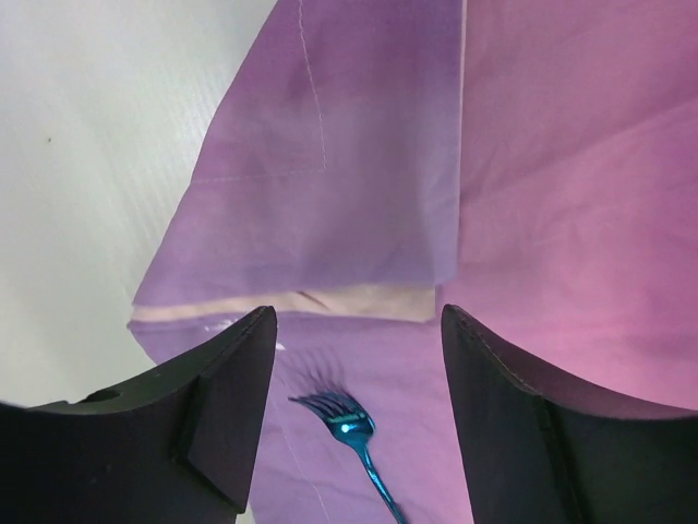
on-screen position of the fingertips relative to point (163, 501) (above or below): Above.
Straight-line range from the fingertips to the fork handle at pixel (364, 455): 10.9cm.
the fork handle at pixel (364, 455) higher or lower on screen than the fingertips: Lower.
